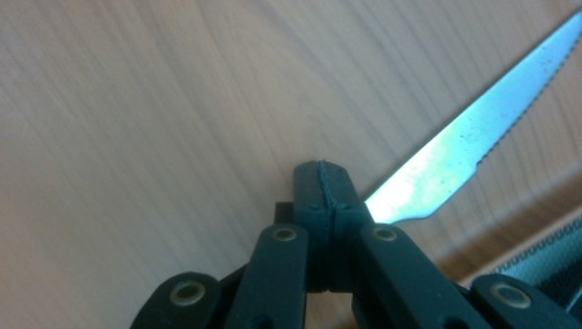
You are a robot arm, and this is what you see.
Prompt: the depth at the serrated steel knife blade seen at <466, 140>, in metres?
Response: 0.109 metres

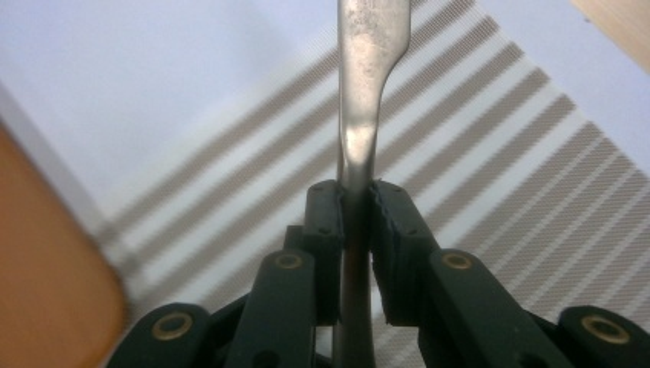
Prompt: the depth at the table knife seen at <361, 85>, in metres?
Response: 0.087 metres

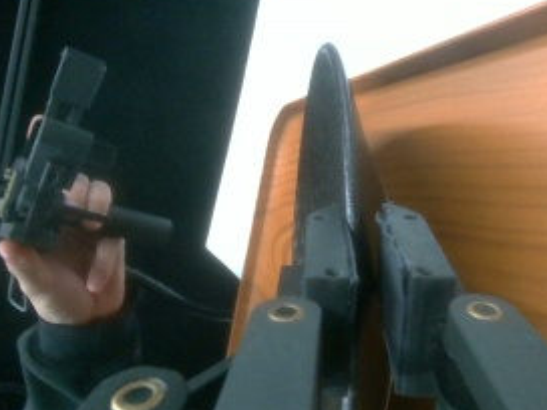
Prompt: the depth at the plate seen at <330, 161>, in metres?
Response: 0.145 metres

